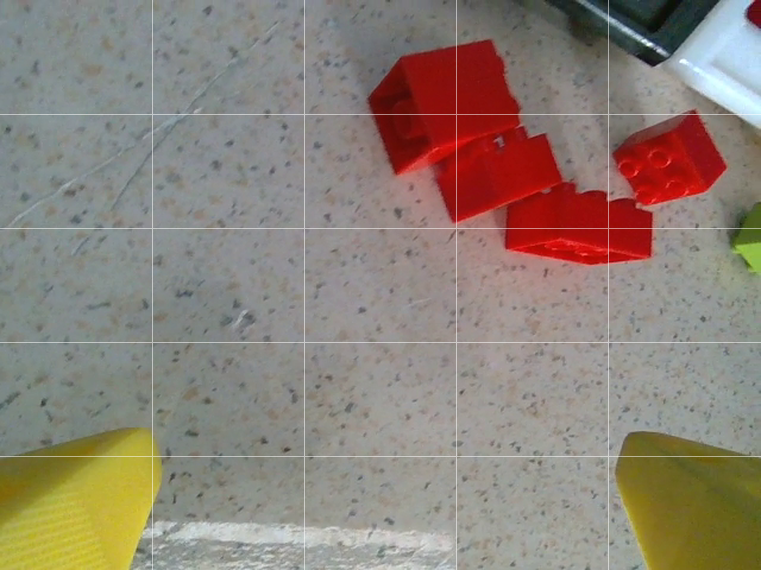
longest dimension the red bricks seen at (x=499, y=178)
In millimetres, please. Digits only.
42
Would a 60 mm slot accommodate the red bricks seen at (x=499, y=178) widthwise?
yes
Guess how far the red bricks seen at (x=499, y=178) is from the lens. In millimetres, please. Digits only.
158
